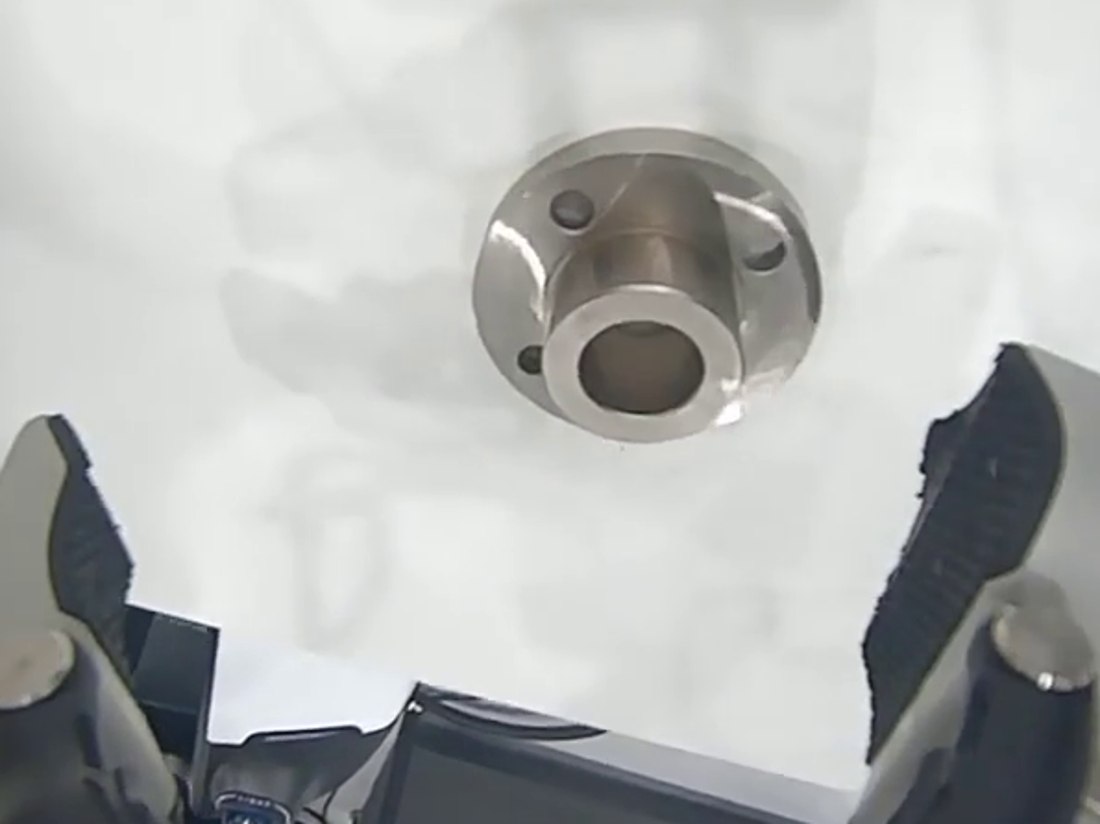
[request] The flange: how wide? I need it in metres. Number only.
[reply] 0.057
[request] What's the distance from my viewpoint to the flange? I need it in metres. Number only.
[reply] 0.125
